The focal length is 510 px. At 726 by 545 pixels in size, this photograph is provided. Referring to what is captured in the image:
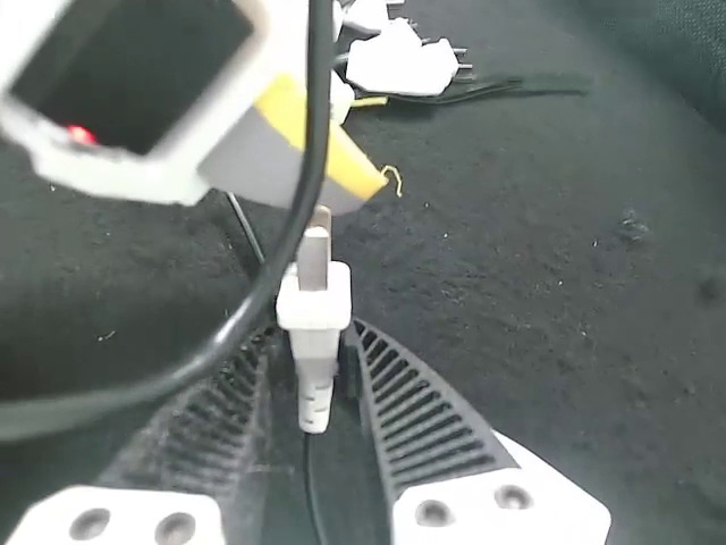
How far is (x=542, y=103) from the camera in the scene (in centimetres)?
32.9

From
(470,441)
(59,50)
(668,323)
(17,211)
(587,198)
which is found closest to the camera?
(59,50)

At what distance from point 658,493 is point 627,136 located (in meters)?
0.231

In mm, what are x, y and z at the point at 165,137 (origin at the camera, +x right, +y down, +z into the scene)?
(-29, -20, 79)

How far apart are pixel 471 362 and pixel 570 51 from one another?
28.9cm

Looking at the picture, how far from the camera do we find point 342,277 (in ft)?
0.384

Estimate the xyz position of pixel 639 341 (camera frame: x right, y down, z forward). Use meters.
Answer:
(0.130, 0.035, 0.239)

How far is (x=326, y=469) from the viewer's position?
16.7 cm

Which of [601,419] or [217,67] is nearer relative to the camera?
[217,67]

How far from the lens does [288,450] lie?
16.6 cm

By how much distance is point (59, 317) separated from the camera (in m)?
0.168

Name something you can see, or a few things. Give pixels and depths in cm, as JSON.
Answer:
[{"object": "white two-prong plug", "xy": [310, 303], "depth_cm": 11.1}]

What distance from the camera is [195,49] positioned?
0.072 m

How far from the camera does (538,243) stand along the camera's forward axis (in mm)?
255

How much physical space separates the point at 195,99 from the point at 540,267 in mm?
204

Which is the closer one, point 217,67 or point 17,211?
point 217,67

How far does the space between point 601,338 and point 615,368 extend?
1.4 centimetres

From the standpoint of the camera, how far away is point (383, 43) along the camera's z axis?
0.284 m
